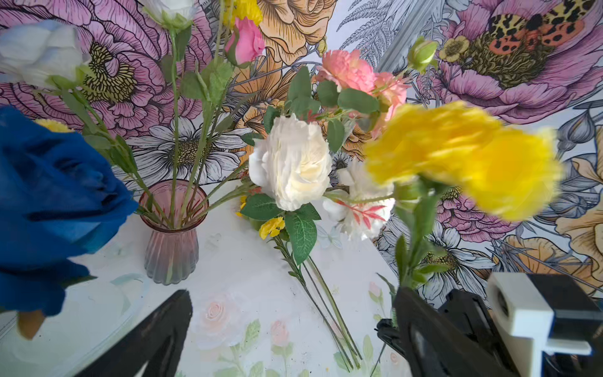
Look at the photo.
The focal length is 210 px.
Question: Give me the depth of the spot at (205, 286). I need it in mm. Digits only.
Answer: 476

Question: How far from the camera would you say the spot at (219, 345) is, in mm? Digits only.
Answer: 421

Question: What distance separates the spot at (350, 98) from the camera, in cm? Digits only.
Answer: 22.7

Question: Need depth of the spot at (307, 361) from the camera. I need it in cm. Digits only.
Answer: 46.6

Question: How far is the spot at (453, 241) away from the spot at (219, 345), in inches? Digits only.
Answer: 26.9

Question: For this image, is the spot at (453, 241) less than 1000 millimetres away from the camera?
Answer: Yep

